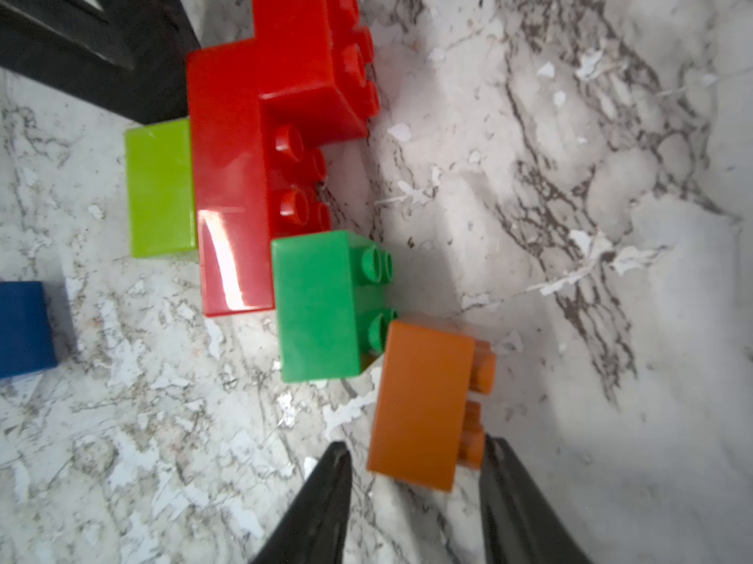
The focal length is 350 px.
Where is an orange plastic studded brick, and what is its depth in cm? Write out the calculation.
Location: (420, 403)
Opposite edges: (421, 486), (445, 330)
Size in pixels = sqrt((445 - 421)^2 + (486 - 330)^2) = 158 px
Actual size ≈ 3.2 cm
Depth = focal length * actual size / size in pixels = 350 * 3.2 / 158 = 7.1 cm
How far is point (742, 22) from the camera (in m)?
0.097
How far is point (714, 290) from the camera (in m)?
0.096
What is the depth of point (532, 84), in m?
0.106
